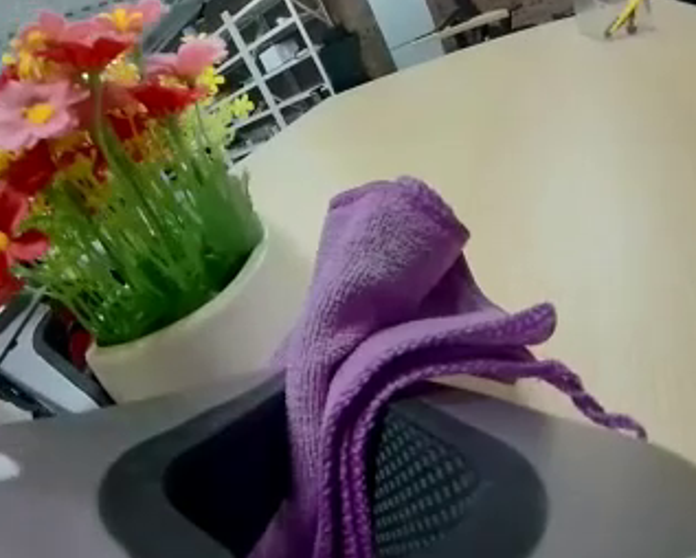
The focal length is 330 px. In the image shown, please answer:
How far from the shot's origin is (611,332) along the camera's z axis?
0.426 feet

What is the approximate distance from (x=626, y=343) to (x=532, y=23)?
156.79 inches

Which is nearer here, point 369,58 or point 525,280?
point 525,280

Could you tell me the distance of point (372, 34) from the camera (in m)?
3.364

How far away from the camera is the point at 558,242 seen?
17.9 centimetres

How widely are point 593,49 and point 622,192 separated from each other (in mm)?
378

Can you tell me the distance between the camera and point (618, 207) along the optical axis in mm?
172

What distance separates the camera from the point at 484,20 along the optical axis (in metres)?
1.612

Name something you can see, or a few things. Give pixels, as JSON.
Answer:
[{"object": "cloth", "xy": [380, 288]}]

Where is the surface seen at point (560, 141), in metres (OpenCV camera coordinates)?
(0.190, -0.112, 0.248)

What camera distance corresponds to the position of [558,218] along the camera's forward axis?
0.630 ft

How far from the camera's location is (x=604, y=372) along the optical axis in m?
0.121

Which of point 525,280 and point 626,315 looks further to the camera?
point 525,280

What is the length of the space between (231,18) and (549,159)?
15.641ft

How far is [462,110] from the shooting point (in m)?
0.408

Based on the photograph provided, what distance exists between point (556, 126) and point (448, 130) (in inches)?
5.44

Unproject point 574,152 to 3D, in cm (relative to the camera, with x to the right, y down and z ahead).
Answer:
(18.6, -9.4, 22.8)
